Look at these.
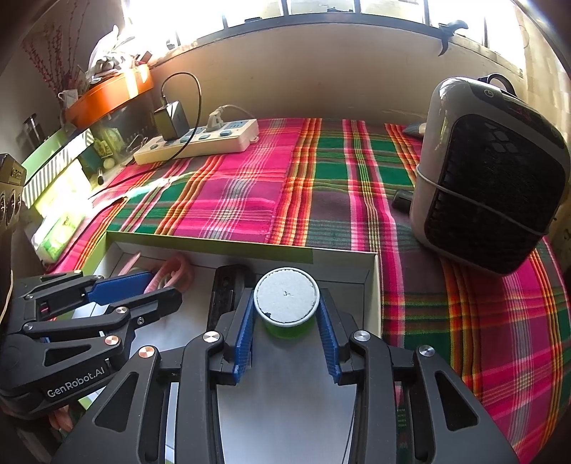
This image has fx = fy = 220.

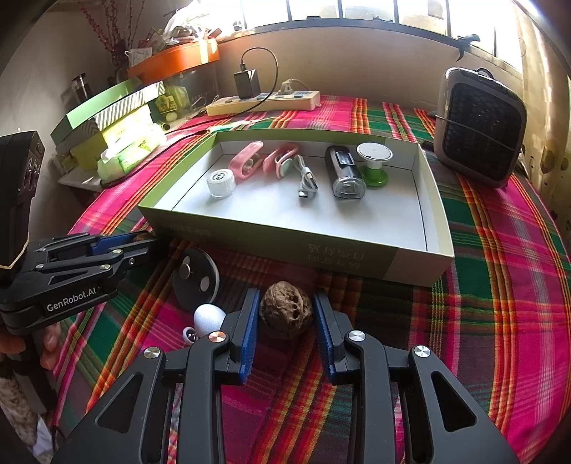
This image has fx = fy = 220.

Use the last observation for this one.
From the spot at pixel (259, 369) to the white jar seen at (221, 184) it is 15.8 cm.
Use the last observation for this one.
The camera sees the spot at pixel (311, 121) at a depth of 31.2 cm.
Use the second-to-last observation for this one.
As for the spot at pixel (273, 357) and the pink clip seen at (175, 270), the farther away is the pink clip seen at (175, 270).
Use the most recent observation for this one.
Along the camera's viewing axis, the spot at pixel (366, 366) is 6.1 cm out.
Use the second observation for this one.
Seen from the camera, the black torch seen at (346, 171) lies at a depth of 17.6 cm.
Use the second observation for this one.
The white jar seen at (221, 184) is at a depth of 19.5 cm.
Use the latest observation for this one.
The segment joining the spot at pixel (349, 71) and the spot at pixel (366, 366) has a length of 60.6 cm.
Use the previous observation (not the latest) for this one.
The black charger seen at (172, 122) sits 29.9 cm from the camera.
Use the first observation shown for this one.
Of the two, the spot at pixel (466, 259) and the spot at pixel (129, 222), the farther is the spot at pixel (129, 222).
